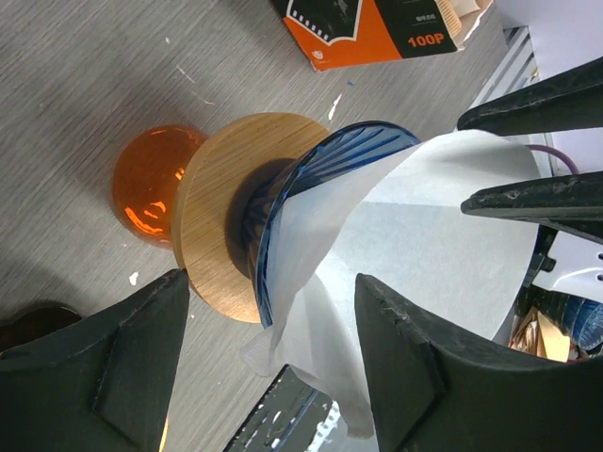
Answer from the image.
1. If you measured straight from the spot at pixel (74, 276) to the spot at pixel (268, 158) with a ruler, what would you get?
about 17.9 centimetres
2. What distance is the spot at pixel (268, 158) from the camera at?
about 17.9 centimetres
3. Please determine how far apart the spot at pixel (399, 392) and the spot at pixel (415, 219) are.
about 7.5 centimetres
